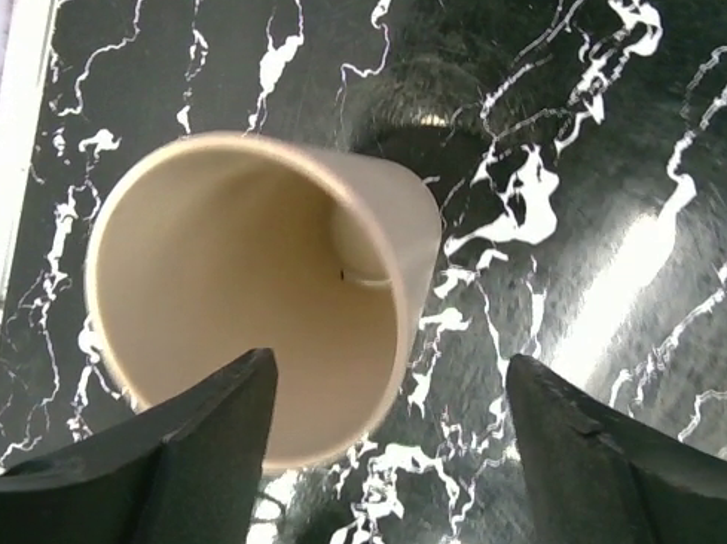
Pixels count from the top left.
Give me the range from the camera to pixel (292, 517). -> 0.320 m.
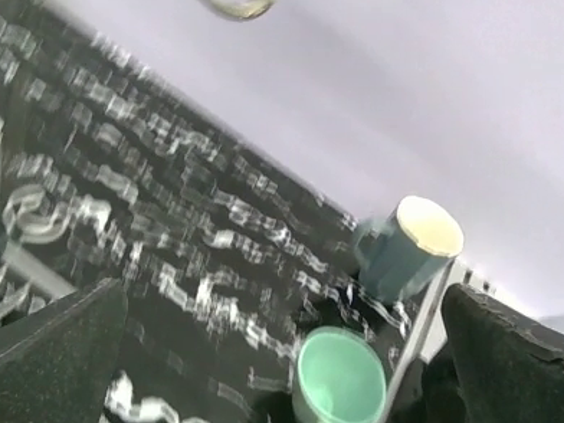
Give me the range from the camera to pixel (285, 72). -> 0.750 m.
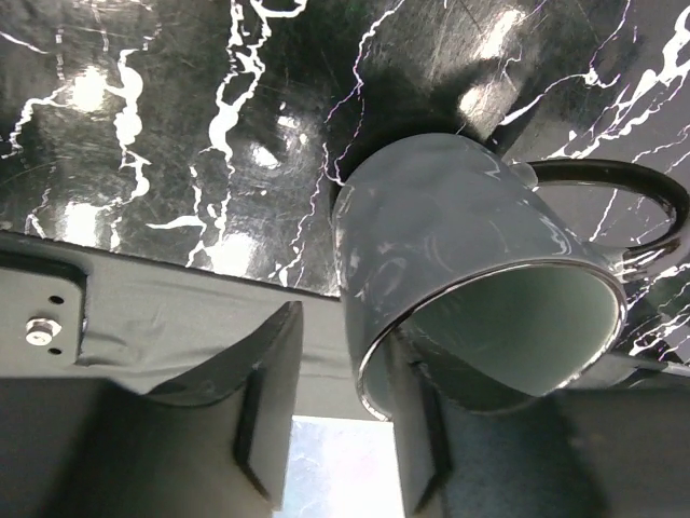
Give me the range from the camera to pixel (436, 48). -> 0.153 m.
